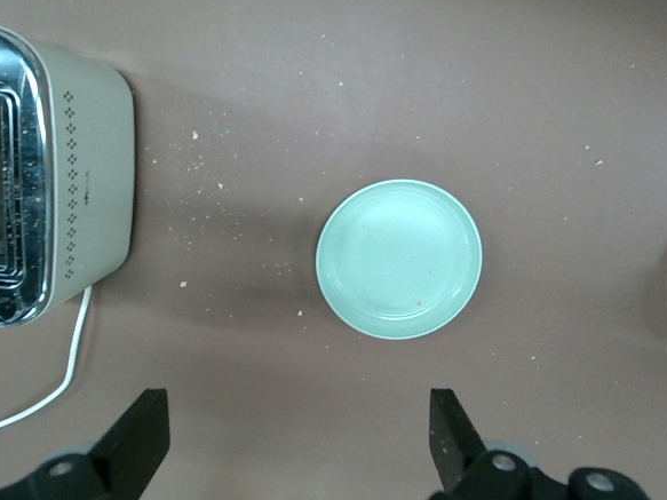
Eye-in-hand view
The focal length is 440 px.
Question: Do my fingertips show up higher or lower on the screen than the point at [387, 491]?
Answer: Higher

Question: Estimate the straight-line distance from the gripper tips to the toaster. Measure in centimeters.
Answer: Approximately 31.5 cm

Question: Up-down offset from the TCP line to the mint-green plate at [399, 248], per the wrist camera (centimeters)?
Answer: Up: 0.6 cm

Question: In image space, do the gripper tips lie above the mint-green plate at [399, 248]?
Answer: No

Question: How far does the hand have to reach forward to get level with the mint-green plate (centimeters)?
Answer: Approximately 38.3 cm

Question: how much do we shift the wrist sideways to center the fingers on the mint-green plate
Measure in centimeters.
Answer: Right: 9.7 cm

